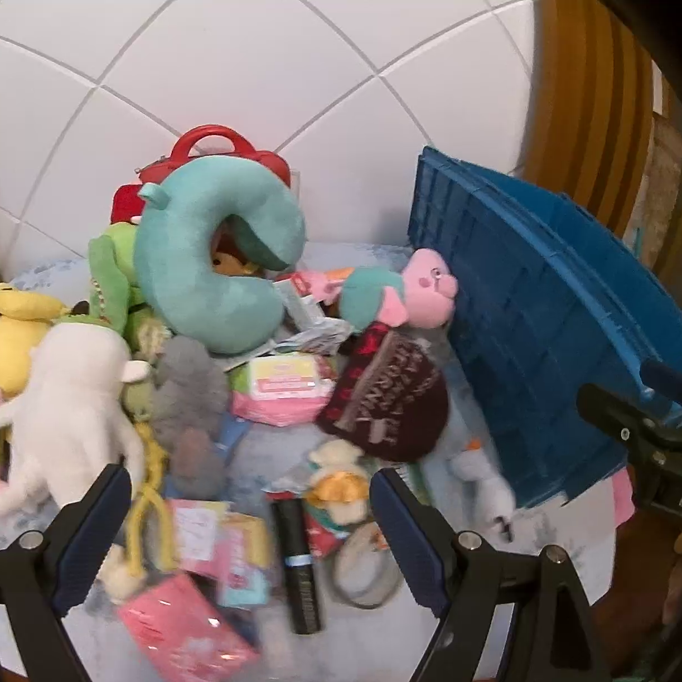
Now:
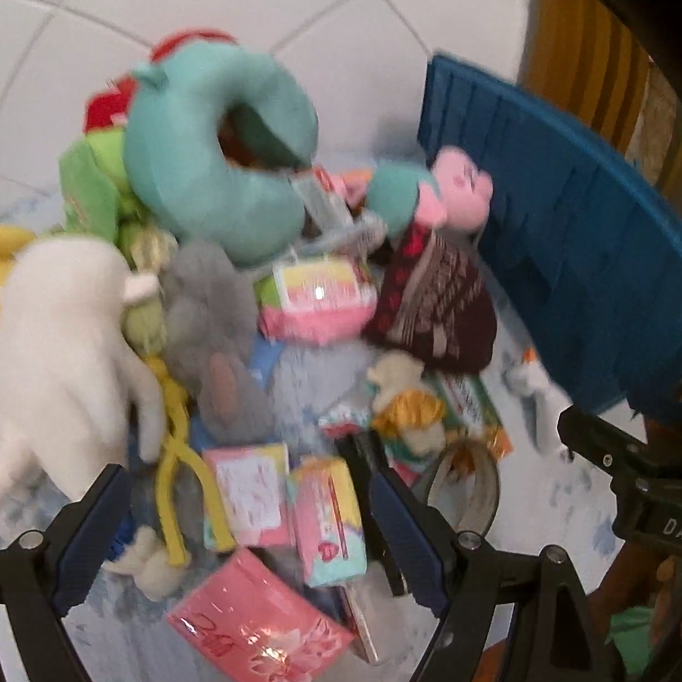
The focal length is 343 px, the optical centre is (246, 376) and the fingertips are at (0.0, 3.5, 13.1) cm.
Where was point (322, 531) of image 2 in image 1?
[235, 566]
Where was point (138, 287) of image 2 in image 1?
[134, 371]
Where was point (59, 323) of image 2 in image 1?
[73, 389]
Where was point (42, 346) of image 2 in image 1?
[60, 405]
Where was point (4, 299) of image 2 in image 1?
[34, 360]
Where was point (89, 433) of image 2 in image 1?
[86, 471]
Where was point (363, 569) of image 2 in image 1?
[264, 600]
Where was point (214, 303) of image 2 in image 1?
[190, 389]
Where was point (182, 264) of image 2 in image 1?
[170, 355]
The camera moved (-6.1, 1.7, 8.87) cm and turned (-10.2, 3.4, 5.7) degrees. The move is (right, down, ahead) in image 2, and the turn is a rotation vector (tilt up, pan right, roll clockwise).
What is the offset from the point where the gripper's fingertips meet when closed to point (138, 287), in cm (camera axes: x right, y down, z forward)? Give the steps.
Match in image 1: (134, 371)
Lens distortion: too large to triangulate
Depth by eye ≈ 26.2 cm
Right of the camera ≈ -8.8 cm
Down from the camera ≈ -7.2 cm
From the fingertips = (right, down, depth) - fingertips = (-8.8, -7.2, 26.2) - (0.0, 3.5, 13.1) = (-8.8, -10.7, 13.1) cm
Would the fingertips close on that exact spot? no
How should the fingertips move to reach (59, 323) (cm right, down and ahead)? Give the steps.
Match in image 1: (73, 389)
Lens distortion: too large to triangulate
Depth by eye ≈ 22.5 cm
Right of the camera ≈ -13.8 cm
Down from the camera ≈ -4.0 cm
From the fingertips = (right, down, depth) - fingertips = (-13.8, -4.0, 22.5) - (0.0, 3.5, 13.1) = (-13.8, -7.5, 9.4) cm
Would the fingertips close on that exact spot? no
